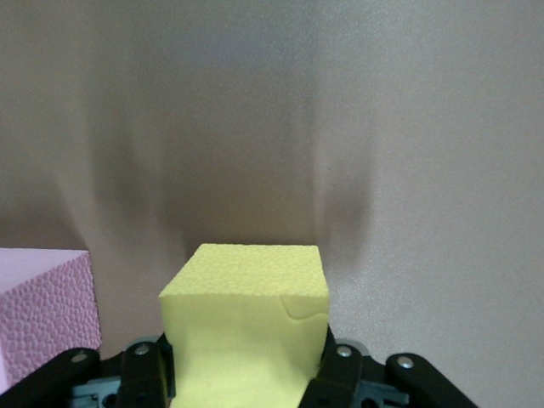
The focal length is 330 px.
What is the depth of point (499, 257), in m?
0.165
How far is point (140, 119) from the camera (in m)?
0.167
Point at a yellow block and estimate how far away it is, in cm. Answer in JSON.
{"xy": [244, 306], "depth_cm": 11.4}
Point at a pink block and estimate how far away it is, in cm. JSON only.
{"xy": [48, 305], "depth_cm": 15.5}
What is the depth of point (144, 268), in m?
0.183
